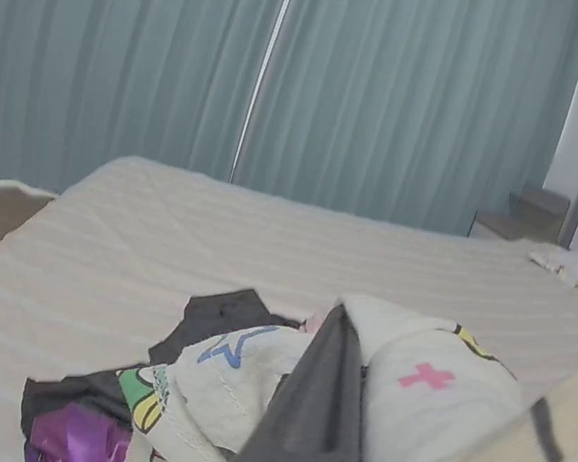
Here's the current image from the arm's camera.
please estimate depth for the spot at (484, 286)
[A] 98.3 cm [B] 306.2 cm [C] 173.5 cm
A

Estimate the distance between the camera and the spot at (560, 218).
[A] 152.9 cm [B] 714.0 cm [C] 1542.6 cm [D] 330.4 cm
A

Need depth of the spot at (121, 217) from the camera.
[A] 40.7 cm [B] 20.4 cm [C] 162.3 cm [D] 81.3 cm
D

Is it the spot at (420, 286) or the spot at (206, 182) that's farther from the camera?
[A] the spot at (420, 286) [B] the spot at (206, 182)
B

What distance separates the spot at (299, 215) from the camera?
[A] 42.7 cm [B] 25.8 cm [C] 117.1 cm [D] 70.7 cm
C

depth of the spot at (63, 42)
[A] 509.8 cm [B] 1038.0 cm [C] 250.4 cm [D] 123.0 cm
D

